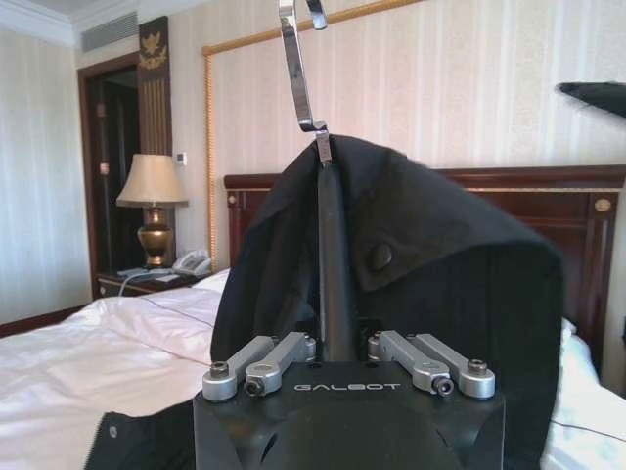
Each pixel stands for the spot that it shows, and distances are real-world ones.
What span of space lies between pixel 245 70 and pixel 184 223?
1114 mm

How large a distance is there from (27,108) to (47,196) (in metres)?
0.69

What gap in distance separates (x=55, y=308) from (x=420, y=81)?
3360 mm

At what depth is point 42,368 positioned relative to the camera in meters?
1.08

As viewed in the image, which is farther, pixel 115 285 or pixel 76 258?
pixel 76 258

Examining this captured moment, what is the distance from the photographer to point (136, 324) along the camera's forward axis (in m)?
1.37

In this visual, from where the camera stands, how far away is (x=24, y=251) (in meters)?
3.05

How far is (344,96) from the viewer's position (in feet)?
6.52

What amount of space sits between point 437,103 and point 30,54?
3.15m

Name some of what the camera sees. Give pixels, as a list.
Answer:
- hook [298, 69]

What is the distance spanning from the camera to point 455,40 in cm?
169.1

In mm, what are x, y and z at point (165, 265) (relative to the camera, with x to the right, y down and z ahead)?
(-984, 177, 2557)

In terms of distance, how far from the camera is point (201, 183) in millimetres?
2595

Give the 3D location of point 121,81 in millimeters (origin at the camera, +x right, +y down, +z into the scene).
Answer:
(-1674, -1370, 3337)

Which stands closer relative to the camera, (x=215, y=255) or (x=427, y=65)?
(x=427, y=65)

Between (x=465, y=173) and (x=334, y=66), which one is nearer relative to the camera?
(x=465, y=173)

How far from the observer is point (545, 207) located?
1.52 metres

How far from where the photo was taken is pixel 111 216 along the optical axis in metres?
3.49
